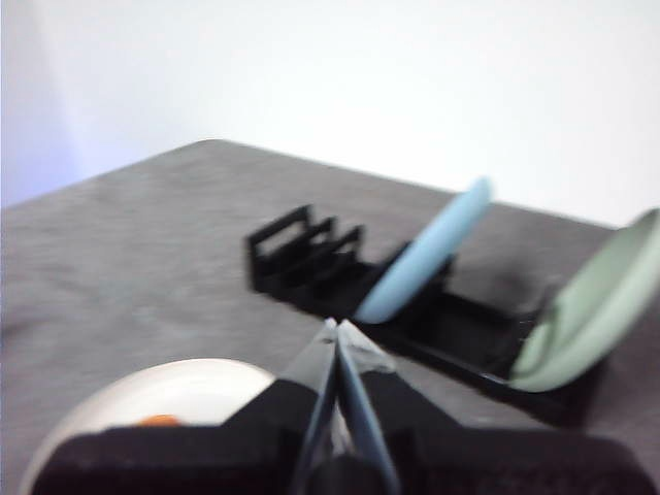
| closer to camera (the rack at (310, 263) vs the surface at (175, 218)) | the rack at (310, 263) |
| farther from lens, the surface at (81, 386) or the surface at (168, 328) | the surface at (168, 328) |
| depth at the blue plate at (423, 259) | 0.41 metres |
